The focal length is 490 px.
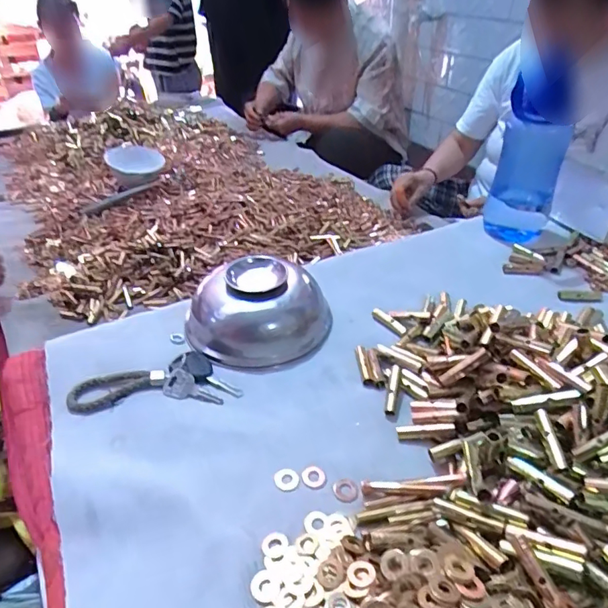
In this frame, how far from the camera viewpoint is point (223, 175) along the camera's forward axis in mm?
1274

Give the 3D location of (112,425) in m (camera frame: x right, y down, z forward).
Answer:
(-0.150, 0.095, 0.383)

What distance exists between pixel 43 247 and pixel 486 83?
1.149m

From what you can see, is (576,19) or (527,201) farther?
(576,19)

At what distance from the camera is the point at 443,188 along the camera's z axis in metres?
1.424

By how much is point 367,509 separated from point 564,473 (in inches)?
5.08

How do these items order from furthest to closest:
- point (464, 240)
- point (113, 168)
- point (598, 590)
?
point (113, 168) > point (464, 240) > point (598, 590)

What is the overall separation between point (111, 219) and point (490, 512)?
0.985m

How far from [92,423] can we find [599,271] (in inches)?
21.96

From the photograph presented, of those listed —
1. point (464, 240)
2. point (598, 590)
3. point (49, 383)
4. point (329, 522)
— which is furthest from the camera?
point (464, 240)

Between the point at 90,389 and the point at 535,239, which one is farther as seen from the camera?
the point at 535,239

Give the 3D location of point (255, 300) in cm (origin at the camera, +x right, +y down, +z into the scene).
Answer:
(-4.4, -0.3, 44.1)

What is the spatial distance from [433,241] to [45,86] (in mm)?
1562

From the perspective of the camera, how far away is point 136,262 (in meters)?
0.896

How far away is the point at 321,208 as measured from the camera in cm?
114.5

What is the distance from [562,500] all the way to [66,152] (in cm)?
150.3

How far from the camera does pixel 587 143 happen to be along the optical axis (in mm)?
1131

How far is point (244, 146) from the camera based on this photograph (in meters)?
1.703

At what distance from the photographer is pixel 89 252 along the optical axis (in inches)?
37.87

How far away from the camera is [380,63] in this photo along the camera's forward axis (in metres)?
1.824

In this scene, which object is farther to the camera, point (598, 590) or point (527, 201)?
point (527, 201)

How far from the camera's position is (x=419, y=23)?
2.322 metres

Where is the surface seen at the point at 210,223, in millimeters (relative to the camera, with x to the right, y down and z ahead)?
(-191, -163, 998)
